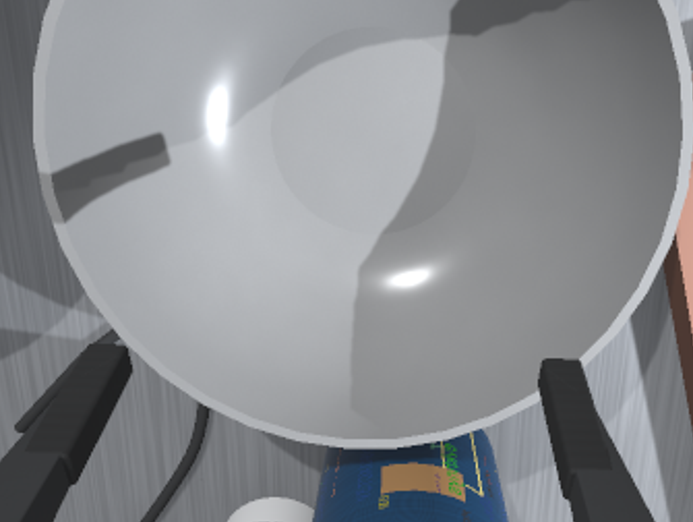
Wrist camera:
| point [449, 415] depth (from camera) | 20 centimetres. |
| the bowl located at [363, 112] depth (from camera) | 23 centimetres. |
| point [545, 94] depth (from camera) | 21 centimetres. |
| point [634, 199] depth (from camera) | 19 centimetres. |
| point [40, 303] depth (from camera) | 26 centimetres. |
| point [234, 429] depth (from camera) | 27 centimetres. |
